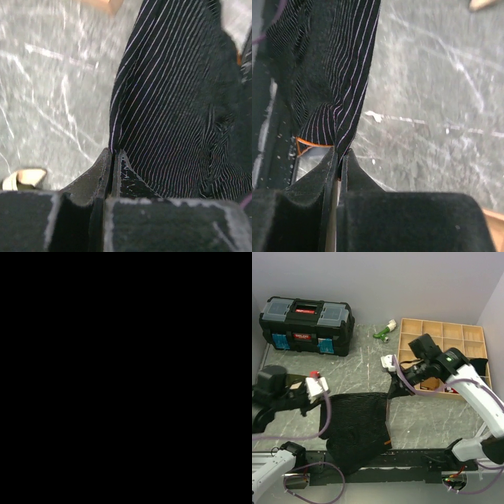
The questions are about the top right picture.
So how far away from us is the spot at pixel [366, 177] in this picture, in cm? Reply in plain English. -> In camera coordinates, the spot at pixel [366, 177] has a depth of 9.4 cm.
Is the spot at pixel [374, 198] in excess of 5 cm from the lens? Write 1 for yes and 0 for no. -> 0
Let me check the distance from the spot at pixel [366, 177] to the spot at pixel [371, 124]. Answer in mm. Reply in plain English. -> Measured point to point, the spot at pixel [366, 177] and the spot at pixel [371, 124] are 328 mm apart.
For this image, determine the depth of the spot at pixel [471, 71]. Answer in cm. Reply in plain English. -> From the lens, the spot at pixel [471, 71] is about 44.0 cm away.
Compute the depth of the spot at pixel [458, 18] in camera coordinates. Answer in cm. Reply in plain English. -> Relative to the camera, the spot at pixel [458, 18] sits at a depth of 45.0 cm.
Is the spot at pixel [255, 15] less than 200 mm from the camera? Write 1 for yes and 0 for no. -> 0
